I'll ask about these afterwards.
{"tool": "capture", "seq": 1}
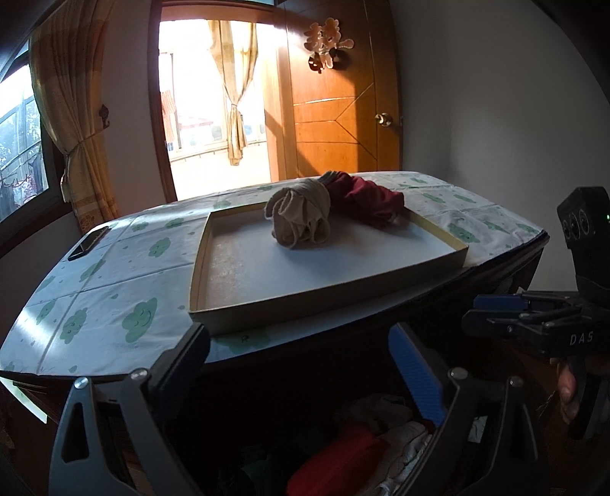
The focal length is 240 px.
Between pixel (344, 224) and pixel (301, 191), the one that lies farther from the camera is pixel (344, 224).
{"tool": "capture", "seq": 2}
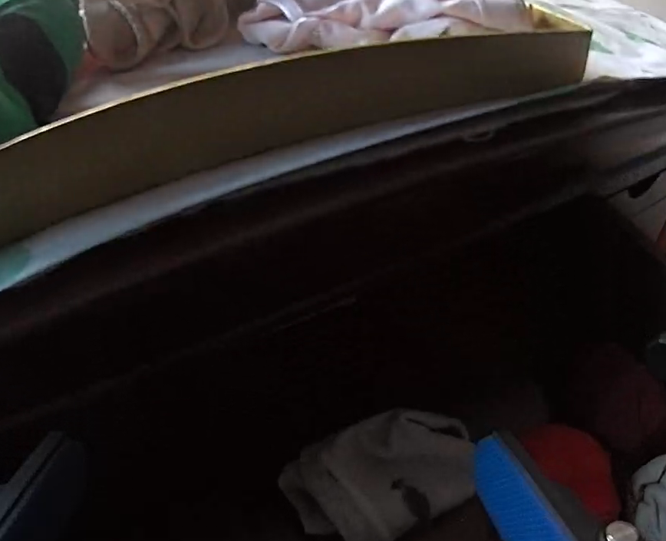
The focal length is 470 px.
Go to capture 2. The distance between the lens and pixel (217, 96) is 122 millimeters.
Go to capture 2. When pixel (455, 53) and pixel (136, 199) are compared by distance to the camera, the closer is pixel (136, 199).
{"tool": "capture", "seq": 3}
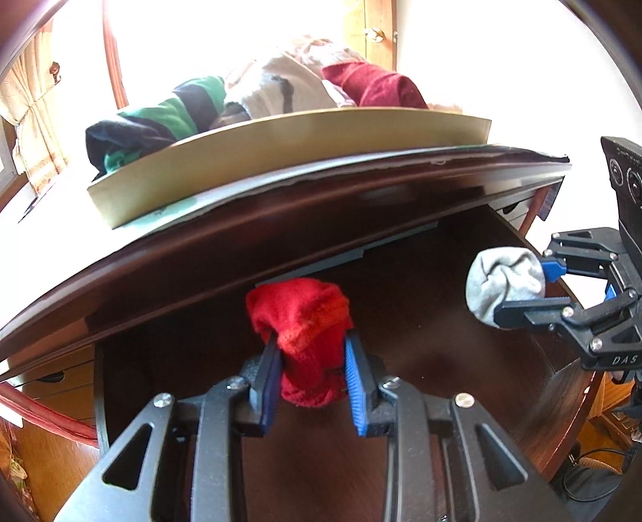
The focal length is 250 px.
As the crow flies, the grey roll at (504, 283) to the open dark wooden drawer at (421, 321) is 122 millimeters.
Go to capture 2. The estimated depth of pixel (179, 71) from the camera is 202 millimeters.
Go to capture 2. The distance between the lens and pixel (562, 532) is 69 millimeters.
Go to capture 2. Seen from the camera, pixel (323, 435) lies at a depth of 235 millimeters.
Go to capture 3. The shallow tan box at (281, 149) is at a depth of 113 millimeters.
